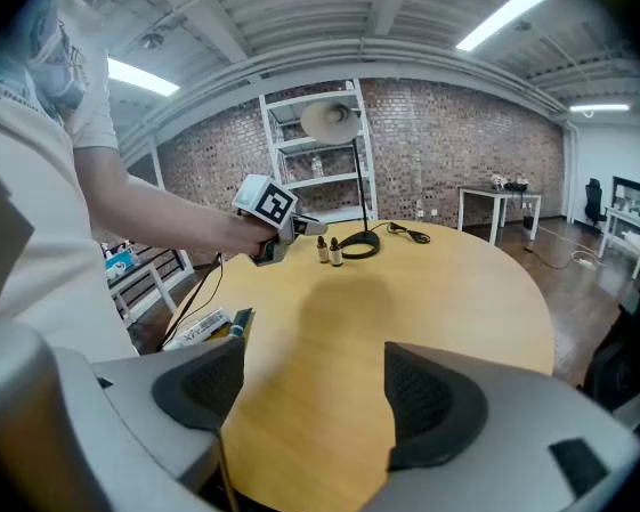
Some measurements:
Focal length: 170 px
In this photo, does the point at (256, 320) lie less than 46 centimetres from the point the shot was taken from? Yes
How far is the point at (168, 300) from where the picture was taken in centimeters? About 128 centimetres
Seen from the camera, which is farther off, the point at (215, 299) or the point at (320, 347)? The point at (215, 299)
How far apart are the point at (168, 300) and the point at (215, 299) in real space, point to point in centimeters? About 146 centimetres
